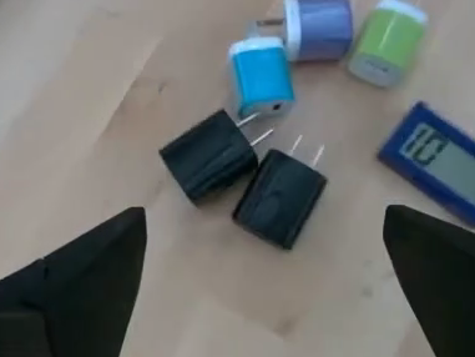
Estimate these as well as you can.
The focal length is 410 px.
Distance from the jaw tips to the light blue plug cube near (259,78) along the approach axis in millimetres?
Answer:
Approximately 103 mm.
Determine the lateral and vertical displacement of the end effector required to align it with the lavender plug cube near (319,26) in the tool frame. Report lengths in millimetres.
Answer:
Right by 37 mm and up by 44 mm.
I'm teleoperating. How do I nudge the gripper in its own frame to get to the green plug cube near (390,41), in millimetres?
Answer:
Right by 72 mm, up by 37 mm and forward by 112 mm.
